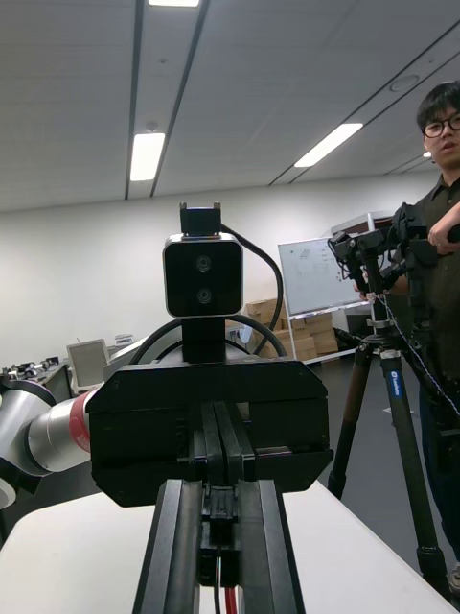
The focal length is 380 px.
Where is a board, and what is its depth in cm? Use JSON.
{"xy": [310, 275], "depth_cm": 482.7}
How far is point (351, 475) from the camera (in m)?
2.290
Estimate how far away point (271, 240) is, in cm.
547.0
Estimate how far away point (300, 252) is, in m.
4.824
